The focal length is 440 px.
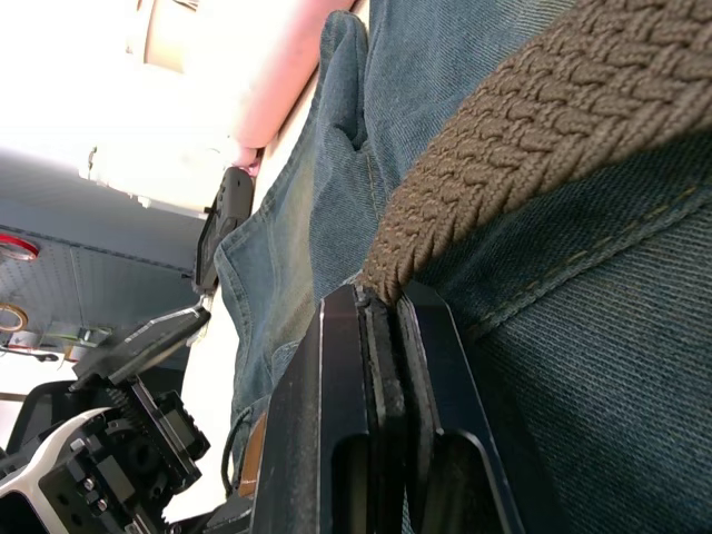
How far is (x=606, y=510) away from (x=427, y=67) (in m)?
0.147

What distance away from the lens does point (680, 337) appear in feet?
0.223

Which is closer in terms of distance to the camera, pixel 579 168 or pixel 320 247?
pixel 579 168

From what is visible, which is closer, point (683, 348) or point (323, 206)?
point (683, 348)

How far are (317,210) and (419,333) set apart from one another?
0.439 feet

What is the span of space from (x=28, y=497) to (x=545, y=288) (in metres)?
0.182

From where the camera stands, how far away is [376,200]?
0.171 meters

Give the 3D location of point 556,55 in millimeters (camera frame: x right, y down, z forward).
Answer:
(32, -33, 68)

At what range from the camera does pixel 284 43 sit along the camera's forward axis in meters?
0.441

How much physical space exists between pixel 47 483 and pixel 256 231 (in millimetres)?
284

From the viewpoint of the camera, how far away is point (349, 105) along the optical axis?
23.6 cm

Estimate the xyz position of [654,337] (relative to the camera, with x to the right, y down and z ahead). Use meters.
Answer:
(0.049, 0.012, 0.071)

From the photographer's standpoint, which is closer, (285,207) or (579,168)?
(579,168)

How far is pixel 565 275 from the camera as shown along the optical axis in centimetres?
8.1

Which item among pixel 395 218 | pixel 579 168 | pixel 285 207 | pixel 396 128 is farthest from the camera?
pixel 285 207

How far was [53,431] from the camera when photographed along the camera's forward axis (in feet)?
0.542

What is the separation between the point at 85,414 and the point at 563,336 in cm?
18.3

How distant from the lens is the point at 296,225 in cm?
33.2

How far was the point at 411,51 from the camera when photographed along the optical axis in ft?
0.584

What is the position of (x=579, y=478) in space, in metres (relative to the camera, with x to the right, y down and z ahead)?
(0.039, 0.037, 0.074)

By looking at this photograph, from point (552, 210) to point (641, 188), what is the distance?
0.015 metres

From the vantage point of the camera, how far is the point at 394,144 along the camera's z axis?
166mm

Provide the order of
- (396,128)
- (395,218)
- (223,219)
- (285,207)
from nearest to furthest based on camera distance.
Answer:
(395,218), (396,128), (285,207), (223,219)
